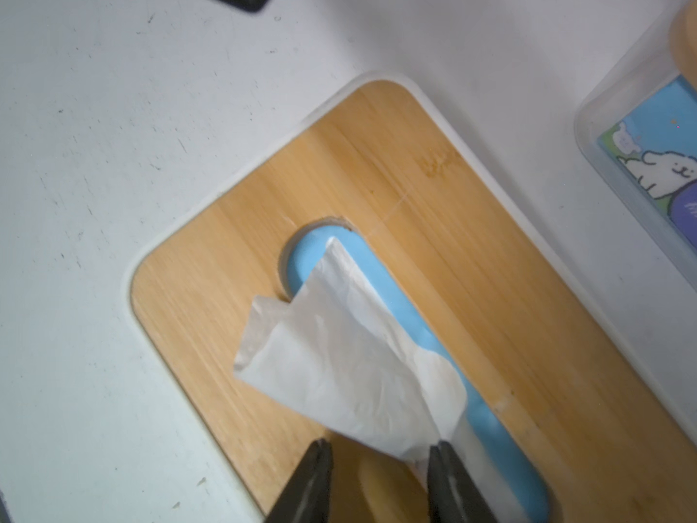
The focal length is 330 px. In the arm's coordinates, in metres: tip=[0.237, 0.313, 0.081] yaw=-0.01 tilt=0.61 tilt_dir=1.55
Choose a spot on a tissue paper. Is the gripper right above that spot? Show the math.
Tissue paper: at (350, 366)
Spot straight below the gripper: (376, 459)
Gap right in the picture ≈ -0.007 m
Gap up in the picture ≈ 0.026 m
Picture right, in the arm's axes = (cos(yaw), sin(yaw)) = (cos(-0.01), sin(-0.01)) = (1.000, -0.010)
Picture up, in the arm's axes = (-sin(yaw), cos(yaw)) = (0.010, 1.000)
Move = gap right * picture right + gap up * picture up = -0.007 * (1.000, -0.010) + 0.026 * (0.010, 1.000) = (-0.007, 0.026) m
Goal = tip + move = (0.237, 0.313) + (-0.007, 0.026) = (0.230, 0.339) m
Length of the move = sqrt((-0.007)^2 + 0.026^2) = 0.027 m
Lined up (within 0.02 m)? 0.027 >= 0.02, so no
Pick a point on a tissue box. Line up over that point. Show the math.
Tissue box: at (411, 176)
Spot straight below the gripper: (376, 459)
Gap right in the picture ≈ 0.011 m
Gap up in the picture ≈ 0.082 m
Picture right, in the arm's axes = (cos(yaw), sin(yaw)) = (cos(-0.01), sin(-0.01)) = (1.000, -0.010)
Picture up, in the arm's axes = (-sin(yaw), cos(yaw)) = (0.010, 1.000)
Move = gap right * picture right + gap up * picture up = 0.011 * (1.000, -0.010) + 0.082 * (0.010, 1.000) = (0.012, 0.082) m
Goal = tip + move = (0.237, 0.313) + (0.012, 0.082) = (0.249, 0.395) m
Length of the move = sqrt(0.012^2 + 0.082^2) = 0.083 m
Lined up before moving (within 0.02 m)? 0.083 >= 0.02, so no
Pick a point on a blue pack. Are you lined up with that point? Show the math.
Blue pack: at (305, 259)
Spot straight below the gripper: (376, 459)
Gap right in the picture ≈ -0.025 m
Gap up in the picture ≈ 0.057 m
Picture right, in the arm's axes = (cos(yaw), sin(yaw)) = (cos(-0.01), sin(-0.01)) = (1.000, -0.010)
Picture up, in the arm's axes = (-sin(yaw), cos(yaw)) = (0.010, 1.000)
Move = gap right * picture right + gap up * picture up = -0.025 * (1.000, -0.010) + 0.057 * (0.010, 1.000) = (-0.024, 0.057) m
Goal = tip + move = (0.237, 0.313) + (-0.024, 0.057) = (0.213, 0.370) m
Length of the move = sqrt((-0.024)^2 + 0.057^2) = 0.062 m
Lined up (within 0.02 m)? 0.062 >= 0.02, so no
